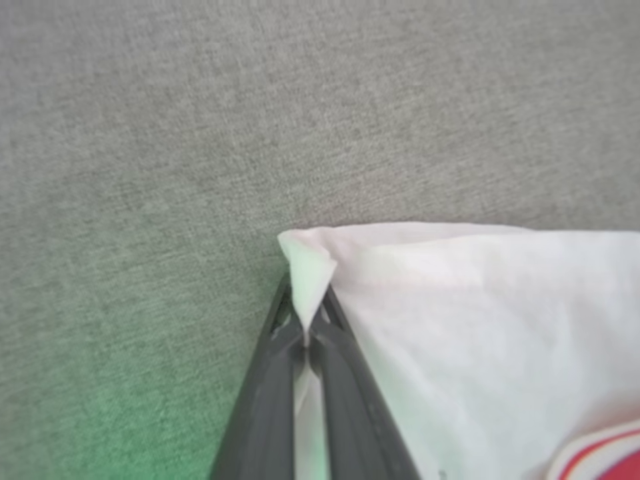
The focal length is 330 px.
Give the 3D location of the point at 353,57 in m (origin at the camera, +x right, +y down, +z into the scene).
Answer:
(0.011, -0.059, 0.104)

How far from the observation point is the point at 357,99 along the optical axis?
10.4 cm

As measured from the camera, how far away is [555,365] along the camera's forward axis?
0.343 ft

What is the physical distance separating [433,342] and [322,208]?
5.2cm

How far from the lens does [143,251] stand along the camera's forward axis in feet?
0.297

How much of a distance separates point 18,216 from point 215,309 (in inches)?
2.31

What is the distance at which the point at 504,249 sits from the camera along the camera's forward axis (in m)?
0.105

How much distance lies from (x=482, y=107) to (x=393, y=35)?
3.8 cm

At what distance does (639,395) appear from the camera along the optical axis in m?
0.108

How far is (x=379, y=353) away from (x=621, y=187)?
10.9cm

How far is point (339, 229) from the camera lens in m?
0.100

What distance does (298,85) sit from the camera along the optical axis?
10.0cm

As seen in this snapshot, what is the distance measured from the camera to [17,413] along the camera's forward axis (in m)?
0.081

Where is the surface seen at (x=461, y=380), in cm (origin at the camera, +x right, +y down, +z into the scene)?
(4.2, 4.2, 9.9)

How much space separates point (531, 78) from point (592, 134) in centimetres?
3.1

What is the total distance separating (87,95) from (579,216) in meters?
0.165

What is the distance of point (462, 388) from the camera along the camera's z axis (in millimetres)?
99

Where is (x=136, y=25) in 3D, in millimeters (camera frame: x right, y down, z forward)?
(-55, -64, 92)
